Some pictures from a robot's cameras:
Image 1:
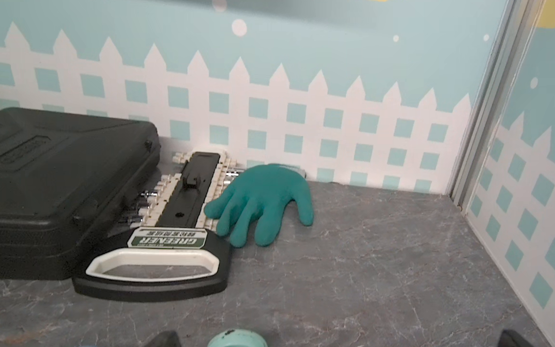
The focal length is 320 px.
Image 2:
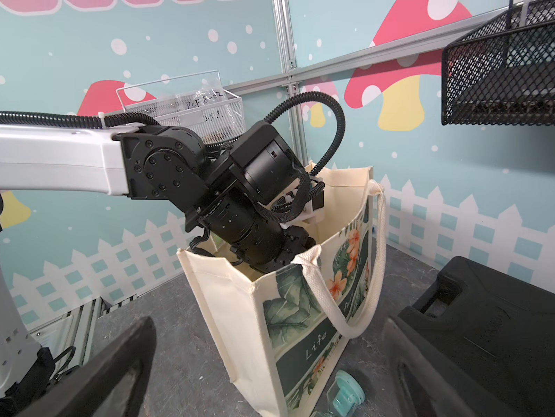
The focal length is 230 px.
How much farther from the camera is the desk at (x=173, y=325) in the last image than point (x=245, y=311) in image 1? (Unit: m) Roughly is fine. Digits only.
0.22

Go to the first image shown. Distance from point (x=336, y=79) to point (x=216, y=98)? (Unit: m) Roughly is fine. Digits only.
0.19

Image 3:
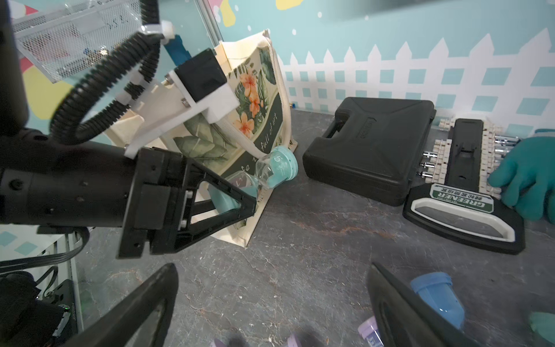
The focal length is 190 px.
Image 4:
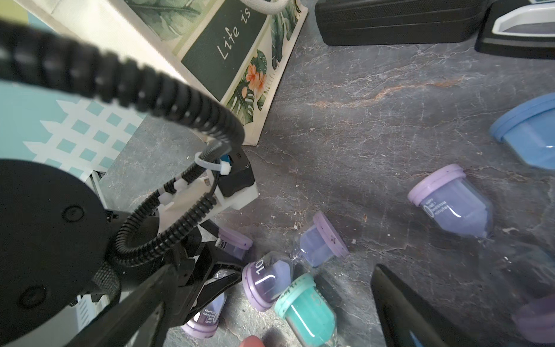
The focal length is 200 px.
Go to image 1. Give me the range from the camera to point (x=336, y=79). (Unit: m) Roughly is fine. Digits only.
0.49

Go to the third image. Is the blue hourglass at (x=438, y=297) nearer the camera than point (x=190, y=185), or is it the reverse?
point (x=190, y=185)

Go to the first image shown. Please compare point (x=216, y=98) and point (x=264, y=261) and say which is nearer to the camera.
point (x=264, y=261)

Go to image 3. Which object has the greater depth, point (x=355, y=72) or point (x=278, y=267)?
point (x=355, y=72)

